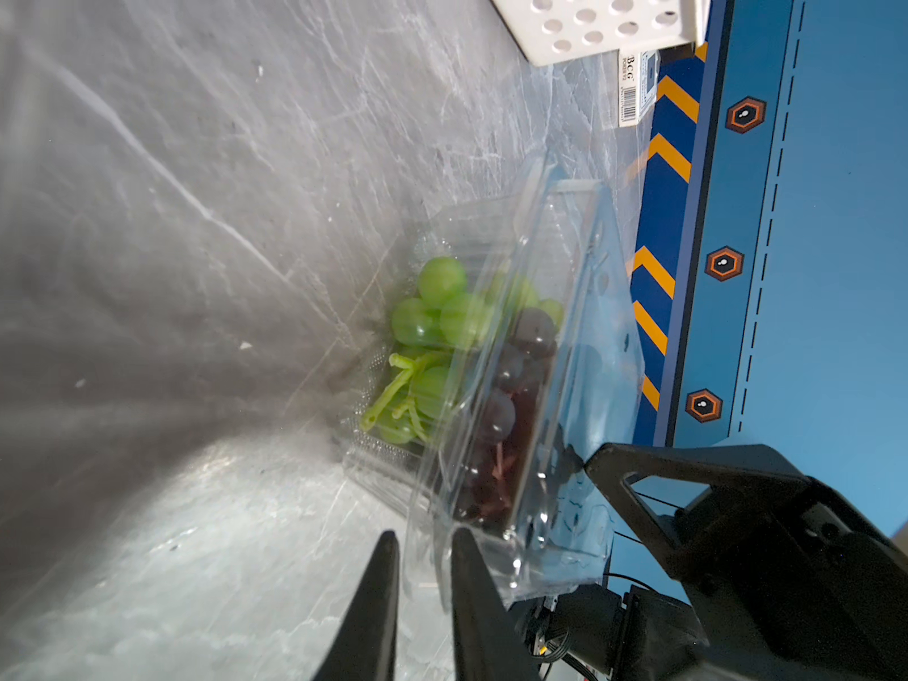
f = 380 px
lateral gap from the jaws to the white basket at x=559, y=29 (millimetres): 65 to the right
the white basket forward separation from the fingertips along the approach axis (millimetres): 168
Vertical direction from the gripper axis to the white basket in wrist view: up
